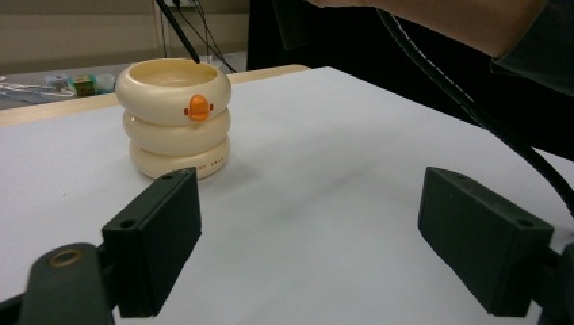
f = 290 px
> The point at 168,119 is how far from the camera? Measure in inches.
12.2 in.
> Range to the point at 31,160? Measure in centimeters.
48.6 cm.
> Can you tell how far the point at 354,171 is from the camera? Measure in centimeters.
33.5 cm.
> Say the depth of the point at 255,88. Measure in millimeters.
636 mm.
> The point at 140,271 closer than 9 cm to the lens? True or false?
True.
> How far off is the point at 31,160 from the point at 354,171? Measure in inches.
20.6 in.
